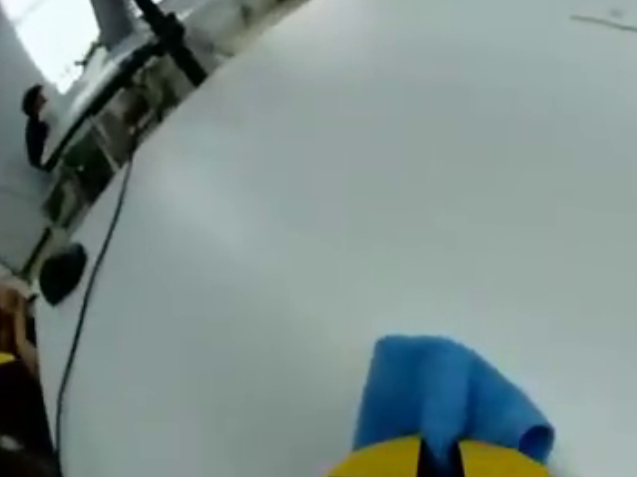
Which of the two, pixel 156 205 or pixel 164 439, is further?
pixel 156 205

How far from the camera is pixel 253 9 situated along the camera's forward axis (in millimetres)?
3998

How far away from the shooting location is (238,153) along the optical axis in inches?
12.77

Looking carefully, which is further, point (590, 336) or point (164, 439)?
point (164, 439)

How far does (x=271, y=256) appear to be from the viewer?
0.22 metres

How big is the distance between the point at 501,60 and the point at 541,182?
131 millimetres

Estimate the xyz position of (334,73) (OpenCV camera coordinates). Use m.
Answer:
(0.008, -0.152, 0.334)

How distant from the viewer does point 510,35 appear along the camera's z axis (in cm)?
25.6

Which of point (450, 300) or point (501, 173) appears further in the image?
point (501, 173)

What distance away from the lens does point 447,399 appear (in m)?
0.10

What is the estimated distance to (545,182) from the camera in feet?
0.53

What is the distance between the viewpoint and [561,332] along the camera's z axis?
12.1cm

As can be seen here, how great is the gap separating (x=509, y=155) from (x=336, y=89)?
175mm

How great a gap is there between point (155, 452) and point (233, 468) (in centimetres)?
6.7

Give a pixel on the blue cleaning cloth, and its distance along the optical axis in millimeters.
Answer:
(445, 396), 102 millimeters

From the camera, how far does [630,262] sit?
119 millimetres

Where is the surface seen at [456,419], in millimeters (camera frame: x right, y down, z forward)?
(38, 53, 97)

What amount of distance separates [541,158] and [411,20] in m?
0.26
